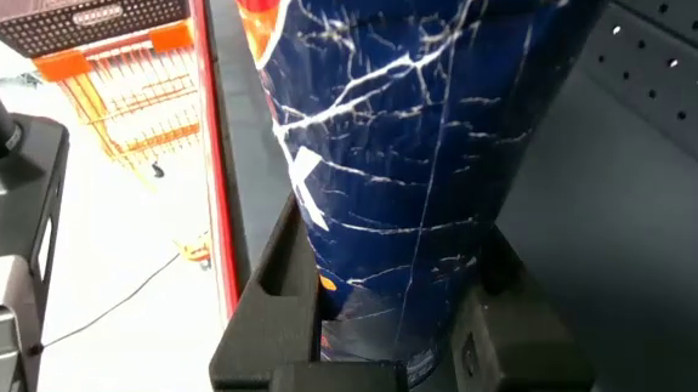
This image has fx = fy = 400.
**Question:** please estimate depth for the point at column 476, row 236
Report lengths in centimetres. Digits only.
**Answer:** 7.2

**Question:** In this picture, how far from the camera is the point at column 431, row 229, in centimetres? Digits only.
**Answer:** 6.7

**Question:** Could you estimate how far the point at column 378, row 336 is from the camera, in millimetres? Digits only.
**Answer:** 95

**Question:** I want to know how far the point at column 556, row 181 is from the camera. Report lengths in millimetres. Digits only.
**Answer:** 259

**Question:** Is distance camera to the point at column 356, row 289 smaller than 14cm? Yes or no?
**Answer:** Yes.

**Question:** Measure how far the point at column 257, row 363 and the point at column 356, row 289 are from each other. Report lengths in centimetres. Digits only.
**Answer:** 2.3

